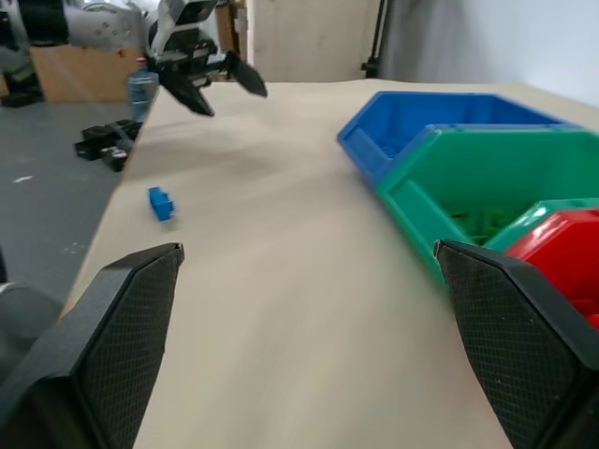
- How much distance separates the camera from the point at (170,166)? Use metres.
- The depth is 0.380 metres.
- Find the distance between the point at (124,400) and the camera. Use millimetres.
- 66 millimetres or so.
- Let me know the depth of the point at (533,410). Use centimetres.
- Close to 6.4 centimetres.
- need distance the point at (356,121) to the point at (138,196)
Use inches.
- It comes to 8.9 inches.
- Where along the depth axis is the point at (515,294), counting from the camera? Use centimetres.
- That's 7.0 centimetres.
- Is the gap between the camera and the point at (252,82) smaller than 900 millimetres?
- Yep
